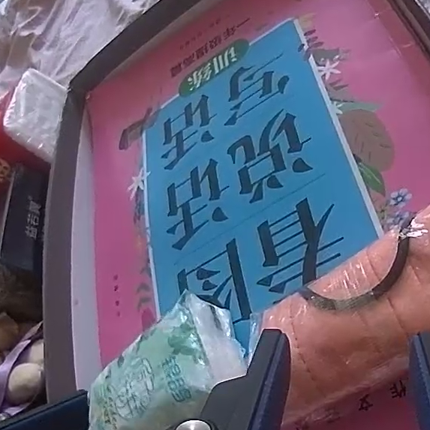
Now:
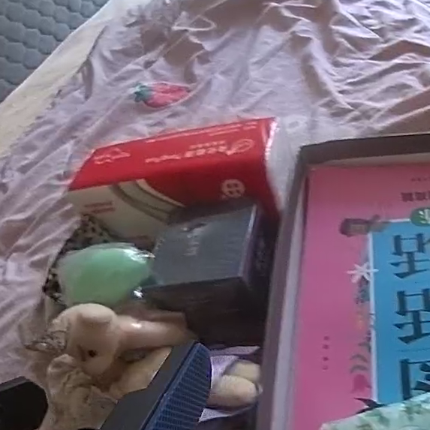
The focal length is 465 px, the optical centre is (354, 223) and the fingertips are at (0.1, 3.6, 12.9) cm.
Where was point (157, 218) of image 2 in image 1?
out of view
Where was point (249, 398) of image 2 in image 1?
[34, 383]
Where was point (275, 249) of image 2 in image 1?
[45, 206]
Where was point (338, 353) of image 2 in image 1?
[126, 290]
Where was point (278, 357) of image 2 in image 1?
[70, 322]
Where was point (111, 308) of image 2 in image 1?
out of view
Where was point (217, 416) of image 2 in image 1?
[11, 415]
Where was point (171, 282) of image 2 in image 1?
out of view
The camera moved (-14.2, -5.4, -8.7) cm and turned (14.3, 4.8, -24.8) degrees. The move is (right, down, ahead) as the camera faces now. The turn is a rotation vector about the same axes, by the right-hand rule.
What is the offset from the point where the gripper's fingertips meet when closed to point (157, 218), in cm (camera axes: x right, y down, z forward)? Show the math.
Match in image 1: out of view, so can't triangulate
Estimated depth ≈ 33.9 cm
Right of the camera ≈ -15.3 cm
Down from the camera ≈ -0.4 cm
From the fingertips = (right, down, depth) - fingertips = (-15.3, -0.4, 33.9) - (0.1, 3.6, 12.9) = (-15.4, -4.0, 21.0) cm
Between the fingers? no
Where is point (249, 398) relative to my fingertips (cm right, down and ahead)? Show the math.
Match in image 1: (34, 383)
Lens distortion: too large to triangulate
Estimated depth ≈ 23.6 cm
Right of the camera ≈ -5.7 cm
Down from the camera ≈ 9.5 cm
From the fingertips = (right, down, depth) - fingertips = (-5.7, 9.5, 23.6) - (0.1, 3.6, 12.9) = (-5.8, 5.9, 10.7) cm
Between the fingers? no
